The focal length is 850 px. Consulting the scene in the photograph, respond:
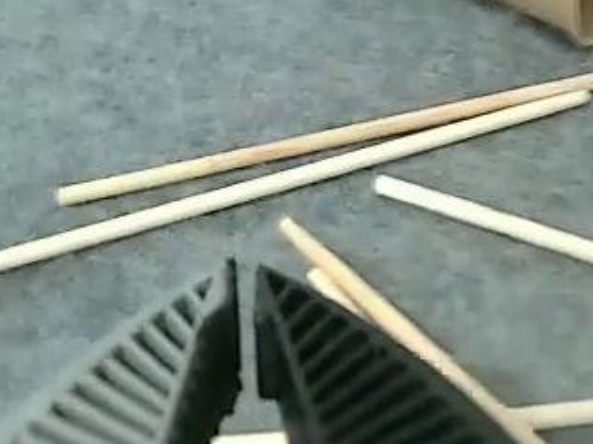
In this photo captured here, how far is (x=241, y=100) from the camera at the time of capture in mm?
254

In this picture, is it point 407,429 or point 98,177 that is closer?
point 407,429

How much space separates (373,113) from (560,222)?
0.203 ft

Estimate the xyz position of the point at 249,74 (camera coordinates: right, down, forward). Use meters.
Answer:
(-0.015, -0.046, 0.260)

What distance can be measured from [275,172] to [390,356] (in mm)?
136

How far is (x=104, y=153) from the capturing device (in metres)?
0.244

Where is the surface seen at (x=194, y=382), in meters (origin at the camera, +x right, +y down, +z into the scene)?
(-0.012, 0.019, 0.104)

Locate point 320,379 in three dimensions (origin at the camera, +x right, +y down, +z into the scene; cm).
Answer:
(0.3, 1.9, 10.4)

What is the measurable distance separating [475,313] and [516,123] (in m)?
0.065

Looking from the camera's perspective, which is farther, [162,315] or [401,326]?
[401,326]

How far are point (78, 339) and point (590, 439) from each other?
121 mm

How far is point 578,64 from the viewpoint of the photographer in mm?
258

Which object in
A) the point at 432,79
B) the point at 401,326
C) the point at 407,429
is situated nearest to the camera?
the point at 407,429

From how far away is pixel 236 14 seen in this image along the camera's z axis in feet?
0.904

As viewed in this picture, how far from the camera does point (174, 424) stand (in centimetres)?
9.6

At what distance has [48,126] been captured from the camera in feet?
0.825

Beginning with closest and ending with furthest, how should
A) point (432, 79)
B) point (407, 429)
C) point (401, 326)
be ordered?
point (407, 429), point (401, 326), point (432, 79)

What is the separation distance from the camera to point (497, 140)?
242 mm

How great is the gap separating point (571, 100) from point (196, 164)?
0.111 m

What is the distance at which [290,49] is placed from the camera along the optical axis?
0.871 feet

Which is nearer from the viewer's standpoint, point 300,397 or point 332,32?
point 300,397

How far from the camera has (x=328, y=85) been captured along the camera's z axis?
0.256 metres

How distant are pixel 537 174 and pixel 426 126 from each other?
0.112ft
